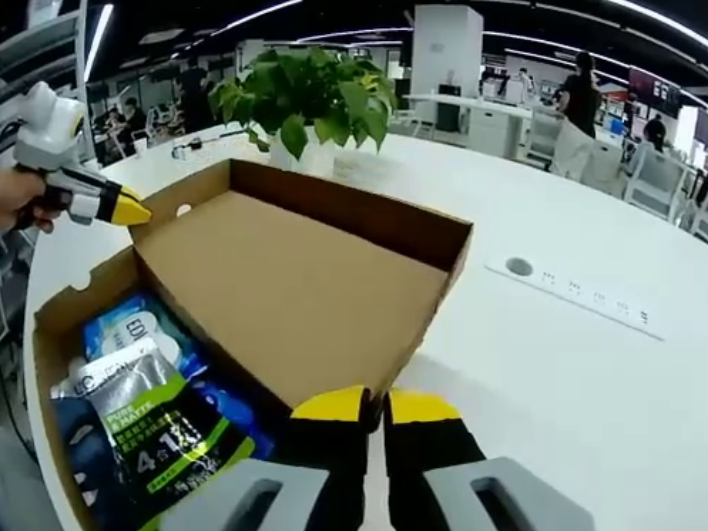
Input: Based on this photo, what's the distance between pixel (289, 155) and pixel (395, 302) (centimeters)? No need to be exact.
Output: ~46 cm.
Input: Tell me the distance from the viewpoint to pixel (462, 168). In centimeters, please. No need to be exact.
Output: ~71 cm.
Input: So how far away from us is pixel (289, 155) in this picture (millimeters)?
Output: ~557 mm.
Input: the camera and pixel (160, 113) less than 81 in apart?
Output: Nope.
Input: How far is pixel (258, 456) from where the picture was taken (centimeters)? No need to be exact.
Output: ~14 cm.
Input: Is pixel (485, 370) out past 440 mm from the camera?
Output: Nope.
